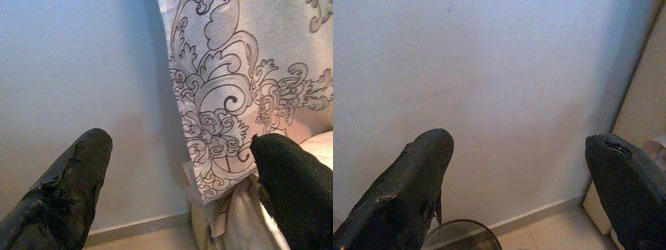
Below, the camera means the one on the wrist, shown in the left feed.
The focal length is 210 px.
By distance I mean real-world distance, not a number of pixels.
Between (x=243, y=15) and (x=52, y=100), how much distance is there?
384 millimetres

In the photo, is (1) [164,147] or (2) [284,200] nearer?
(2) [284,200]

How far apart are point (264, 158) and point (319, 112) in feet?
1.034

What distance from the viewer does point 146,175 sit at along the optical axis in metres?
0.624

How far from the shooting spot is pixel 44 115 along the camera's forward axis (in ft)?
1.467

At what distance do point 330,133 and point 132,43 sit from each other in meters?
0.377

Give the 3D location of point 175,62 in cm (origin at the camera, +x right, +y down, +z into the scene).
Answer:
(1.1, -7.6, 25.8)

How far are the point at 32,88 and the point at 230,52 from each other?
0.375 m

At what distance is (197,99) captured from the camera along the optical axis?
263 millimetres

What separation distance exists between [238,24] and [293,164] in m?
0.195

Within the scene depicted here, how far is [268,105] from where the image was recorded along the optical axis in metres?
0.286

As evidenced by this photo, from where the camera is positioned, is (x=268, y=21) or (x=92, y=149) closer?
(x=92, y=149)

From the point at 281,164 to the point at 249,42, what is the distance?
7.80 inches

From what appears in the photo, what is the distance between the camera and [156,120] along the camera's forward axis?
50.1cm

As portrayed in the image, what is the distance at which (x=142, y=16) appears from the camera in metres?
0.357

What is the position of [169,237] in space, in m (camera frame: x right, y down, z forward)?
(0.016, 0.448, 0.837)

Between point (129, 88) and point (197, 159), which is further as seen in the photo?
point (129, 88)

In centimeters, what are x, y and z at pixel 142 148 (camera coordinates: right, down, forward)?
(-6.0, 6.3, 55.0)

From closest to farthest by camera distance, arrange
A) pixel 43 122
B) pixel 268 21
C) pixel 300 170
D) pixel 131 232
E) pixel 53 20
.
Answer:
1. pixel 300 170
2. pixel 268 21
3. pixel 53 20
4. pixel 43 122
5. pixel 131 232

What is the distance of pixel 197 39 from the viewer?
0.231m

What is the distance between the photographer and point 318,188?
6.3 centimetres

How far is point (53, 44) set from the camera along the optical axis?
365 mm

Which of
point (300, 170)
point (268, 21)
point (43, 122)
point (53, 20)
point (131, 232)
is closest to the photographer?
point (300, 170)
